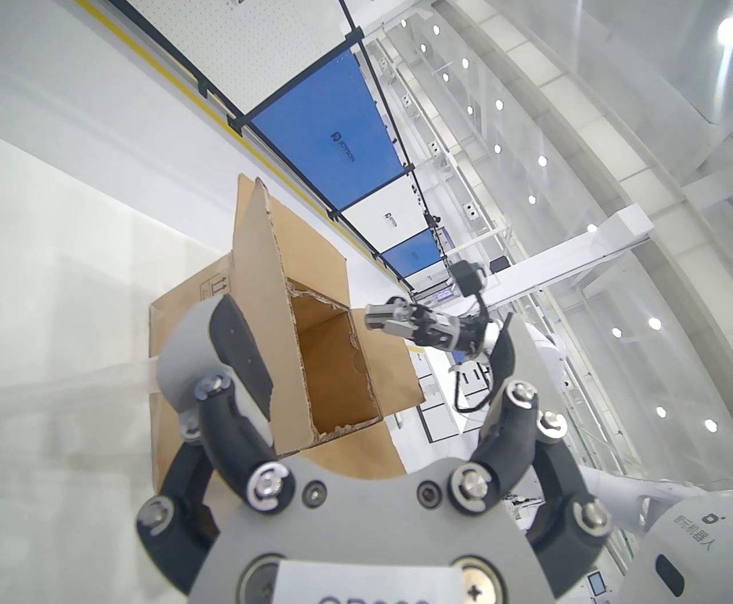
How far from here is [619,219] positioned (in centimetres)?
389.6

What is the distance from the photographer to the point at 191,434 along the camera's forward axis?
3.14 inches

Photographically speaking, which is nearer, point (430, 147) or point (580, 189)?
point (580, 189)

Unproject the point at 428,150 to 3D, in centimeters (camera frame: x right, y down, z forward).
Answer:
(130.0, -344.8, 610.7)

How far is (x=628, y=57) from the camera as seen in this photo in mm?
3253

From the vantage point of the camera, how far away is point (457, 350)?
1.401 feet

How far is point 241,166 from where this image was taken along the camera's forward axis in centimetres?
185.1

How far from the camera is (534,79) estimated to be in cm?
445.9

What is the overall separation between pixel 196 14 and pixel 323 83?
82.4 centimetres

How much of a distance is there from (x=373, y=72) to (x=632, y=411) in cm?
696.7

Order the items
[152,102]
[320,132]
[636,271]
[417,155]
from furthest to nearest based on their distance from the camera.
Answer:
[417,155] > [636,271] > [320,132] > [152,102]

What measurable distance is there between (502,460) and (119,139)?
1684mm

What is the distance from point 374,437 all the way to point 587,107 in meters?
6.248

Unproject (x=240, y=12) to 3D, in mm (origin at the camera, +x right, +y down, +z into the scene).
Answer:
(-744, -1648, 1423)

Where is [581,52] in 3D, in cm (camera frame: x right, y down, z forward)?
(328.7, -390.4, 382.7)

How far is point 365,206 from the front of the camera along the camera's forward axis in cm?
311.1

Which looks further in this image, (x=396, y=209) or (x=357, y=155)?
(x=396, y=209)

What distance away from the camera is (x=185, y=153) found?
1422 mm

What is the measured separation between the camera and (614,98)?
12.443 feet

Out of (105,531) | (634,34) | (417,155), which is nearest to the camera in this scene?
(105,531)

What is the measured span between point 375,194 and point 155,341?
293.6 cm

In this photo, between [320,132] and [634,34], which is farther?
[634,34]

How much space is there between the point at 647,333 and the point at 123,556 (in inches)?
264.88
